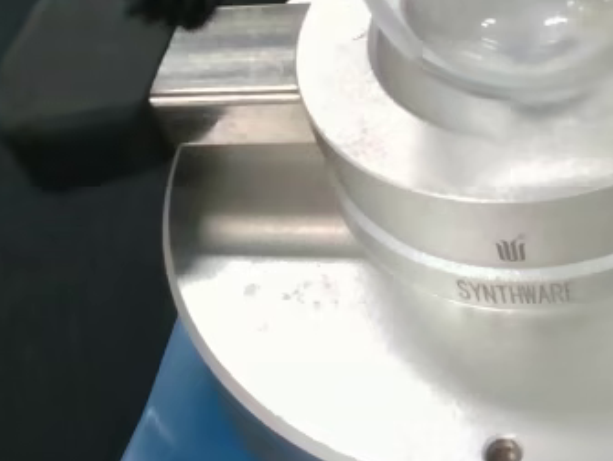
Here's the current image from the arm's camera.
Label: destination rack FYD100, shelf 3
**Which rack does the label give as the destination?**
The label gives rack FYD100 as the destination.

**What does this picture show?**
It shows a round silvery metal block marked SYNTHWARE on a wider metal plate, with a clear glass vessel sitting in its top.

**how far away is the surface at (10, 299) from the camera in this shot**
32.2 cm from the camera.

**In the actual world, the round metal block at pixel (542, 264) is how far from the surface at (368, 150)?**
My estimate is 3.2 cm.

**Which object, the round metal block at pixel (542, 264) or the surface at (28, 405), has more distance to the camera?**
It's the surface at (28, 405).

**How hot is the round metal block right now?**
I can't tell the metal block's temperature from a photo.

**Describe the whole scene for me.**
You are looking down at a round metal block with a clear, curved glass vessel resting in its hollow top. The block sits on a wider round metal plate with something blue below it. A dark shape and a metal bar are at the upper left, and the background on the left is dark.

